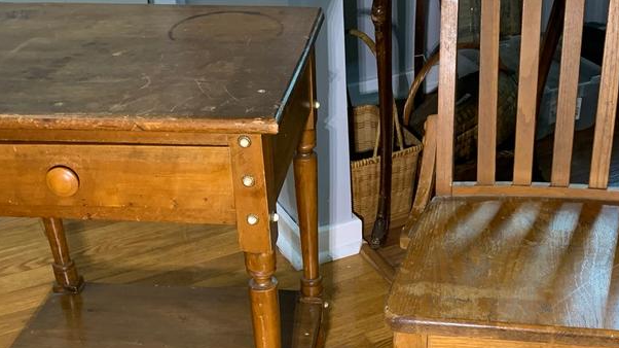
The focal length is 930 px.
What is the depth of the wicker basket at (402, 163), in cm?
225.8
